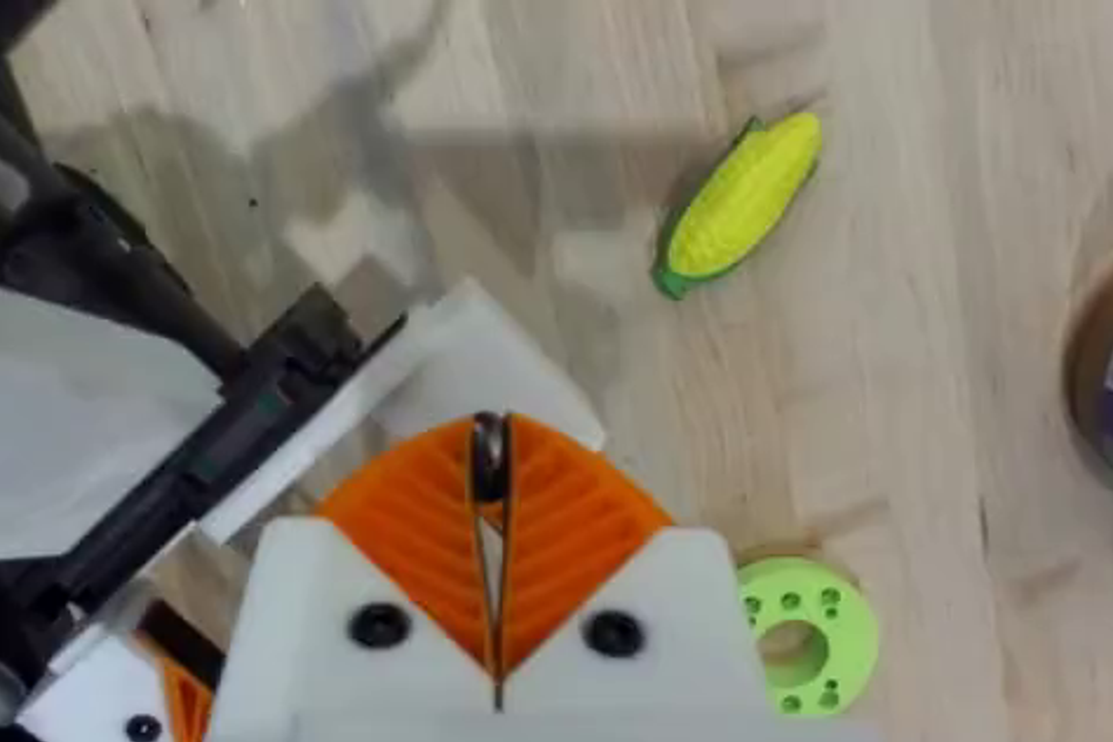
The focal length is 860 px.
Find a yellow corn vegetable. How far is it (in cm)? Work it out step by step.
Pixel: (740, 198)
Edge pixels: (656, 288), (815, 115)
Size in the image = √((815 - 656)² + (288 - 115)²) = 235 px
Physical size ≈ 9.5 cm
Distance = focal length × physical size / size in the image = 860 × 9.5 / 235 = 34.8 cm
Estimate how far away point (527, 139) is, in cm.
37.4
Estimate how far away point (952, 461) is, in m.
0.422
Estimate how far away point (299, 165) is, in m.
0.372
